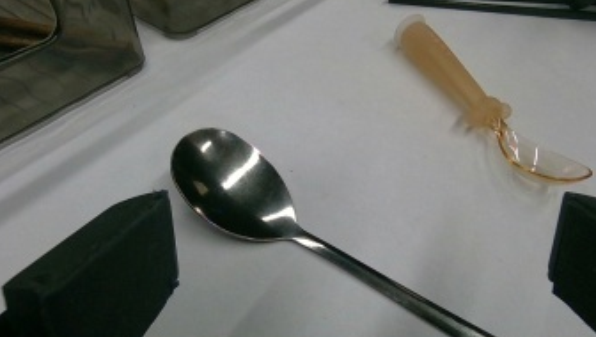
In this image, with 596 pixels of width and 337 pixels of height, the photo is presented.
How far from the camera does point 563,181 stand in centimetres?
16.8

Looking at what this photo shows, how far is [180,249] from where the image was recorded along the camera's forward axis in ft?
0.45

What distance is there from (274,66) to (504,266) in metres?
0.15

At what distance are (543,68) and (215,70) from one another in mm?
197

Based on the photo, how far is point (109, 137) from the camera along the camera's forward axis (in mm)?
171

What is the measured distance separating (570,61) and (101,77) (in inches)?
10.73

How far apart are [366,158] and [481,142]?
61 millimetres

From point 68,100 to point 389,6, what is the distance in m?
0.20

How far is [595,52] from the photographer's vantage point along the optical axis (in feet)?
0.81

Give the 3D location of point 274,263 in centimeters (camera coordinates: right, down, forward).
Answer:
(-0.8, 3.4, 13.7)

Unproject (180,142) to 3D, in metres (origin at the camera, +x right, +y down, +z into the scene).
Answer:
(-0.043, -0.009, 0.144)

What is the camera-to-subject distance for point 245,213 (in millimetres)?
141

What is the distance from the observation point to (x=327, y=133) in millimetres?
181

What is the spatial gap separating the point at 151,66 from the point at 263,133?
74mm

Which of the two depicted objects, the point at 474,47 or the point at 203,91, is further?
the point at 474,47

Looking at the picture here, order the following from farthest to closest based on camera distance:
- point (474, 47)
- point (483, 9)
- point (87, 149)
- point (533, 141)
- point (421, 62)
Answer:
point (483, 9) → point (474, 47) → point (421, 62) → point (533, 141) → point (87, 149)

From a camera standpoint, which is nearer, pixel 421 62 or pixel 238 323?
pixel 238 323

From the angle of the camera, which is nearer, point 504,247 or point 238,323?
point 238,323

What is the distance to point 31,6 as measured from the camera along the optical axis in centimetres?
22.2

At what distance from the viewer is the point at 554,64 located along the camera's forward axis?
23.3 centimetres

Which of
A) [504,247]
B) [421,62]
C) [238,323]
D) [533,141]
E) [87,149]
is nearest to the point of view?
[238,323]

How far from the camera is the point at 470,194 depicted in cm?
16.2

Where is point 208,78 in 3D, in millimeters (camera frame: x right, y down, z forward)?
(-45, -45, 200)
